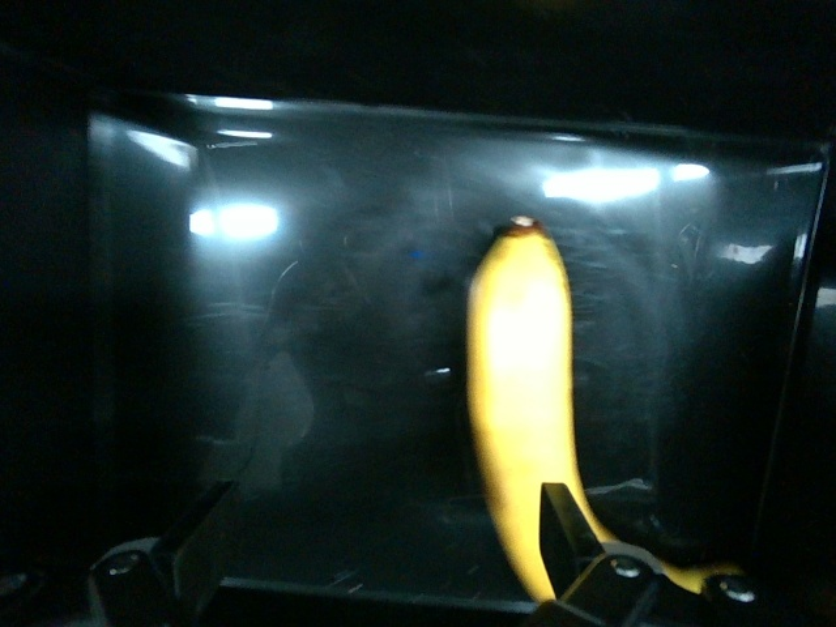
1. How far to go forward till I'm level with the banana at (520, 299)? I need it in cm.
I'd say 1.8 centimetres.
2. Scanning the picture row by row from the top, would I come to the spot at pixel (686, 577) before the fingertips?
No.
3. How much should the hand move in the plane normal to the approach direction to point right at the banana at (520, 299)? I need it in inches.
The in-plane displacement from the gripper axis to the banana at (520, 299) amounts to 1.8 inches to the right and 2.7 inches up.
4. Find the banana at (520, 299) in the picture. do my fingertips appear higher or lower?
In the picture, the fingertips appear lower than the banana at (520, 299).
